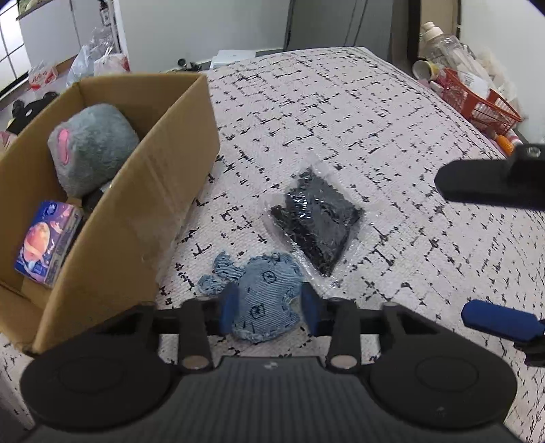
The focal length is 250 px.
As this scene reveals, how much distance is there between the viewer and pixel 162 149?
5.01 inches

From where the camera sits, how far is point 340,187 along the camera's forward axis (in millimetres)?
229

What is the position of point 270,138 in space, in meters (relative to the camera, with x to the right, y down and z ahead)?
(0.001, -0.093, 0.254)

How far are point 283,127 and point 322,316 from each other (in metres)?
0.225

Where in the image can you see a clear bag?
(317,221)

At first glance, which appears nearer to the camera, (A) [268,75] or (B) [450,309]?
(B) [450,309]

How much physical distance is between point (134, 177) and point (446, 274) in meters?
0.243

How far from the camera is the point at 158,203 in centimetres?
13.7

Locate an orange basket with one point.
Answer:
(490, 108)

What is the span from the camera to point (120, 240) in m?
0.106

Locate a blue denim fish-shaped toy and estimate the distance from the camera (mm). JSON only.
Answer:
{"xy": [259, 300], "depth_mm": 153}

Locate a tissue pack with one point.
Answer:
[47,247]

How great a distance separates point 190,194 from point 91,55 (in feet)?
4.498

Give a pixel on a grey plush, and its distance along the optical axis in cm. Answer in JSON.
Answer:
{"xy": [90, 146], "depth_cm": 13.6}

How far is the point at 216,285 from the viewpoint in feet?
0.550

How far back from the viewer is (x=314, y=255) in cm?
17.7

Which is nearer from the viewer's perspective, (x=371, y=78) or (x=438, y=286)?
(x=438, y=286)

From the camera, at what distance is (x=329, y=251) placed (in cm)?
17.6

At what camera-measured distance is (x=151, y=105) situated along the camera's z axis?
0.179m

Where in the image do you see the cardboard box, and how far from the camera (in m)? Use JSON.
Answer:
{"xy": [136, 218], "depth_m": 0.117}

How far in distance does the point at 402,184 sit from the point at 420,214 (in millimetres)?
38

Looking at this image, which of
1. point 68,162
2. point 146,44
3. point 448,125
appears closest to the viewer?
point 68,162

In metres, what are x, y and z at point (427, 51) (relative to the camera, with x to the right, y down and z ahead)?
(0.407, -0.453, 0.438)
